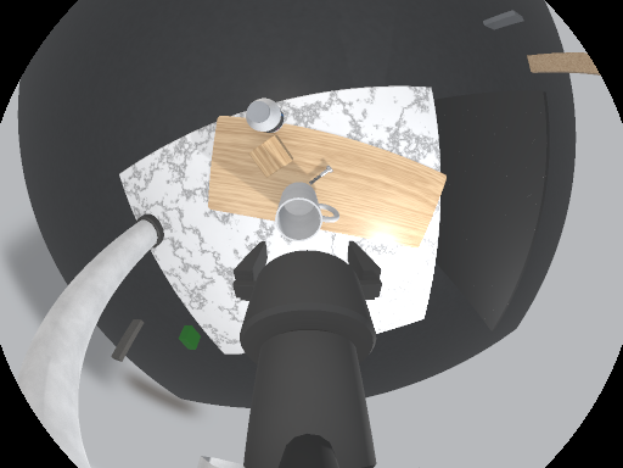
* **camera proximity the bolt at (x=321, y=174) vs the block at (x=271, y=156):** block
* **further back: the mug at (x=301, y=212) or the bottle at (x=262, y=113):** mug
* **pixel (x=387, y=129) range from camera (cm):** 36.0
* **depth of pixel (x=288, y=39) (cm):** 86.0
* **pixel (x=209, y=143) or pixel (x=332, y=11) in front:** pixel (x=209, y=143)
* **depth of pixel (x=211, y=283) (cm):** 50.5
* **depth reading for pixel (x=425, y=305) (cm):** 59.8
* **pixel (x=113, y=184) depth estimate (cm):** 114.7
